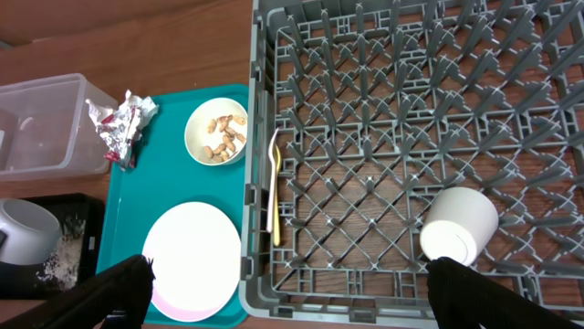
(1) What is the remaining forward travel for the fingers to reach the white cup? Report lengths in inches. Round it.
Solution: about 7 in
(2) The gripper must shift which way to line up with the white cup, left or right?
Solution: right
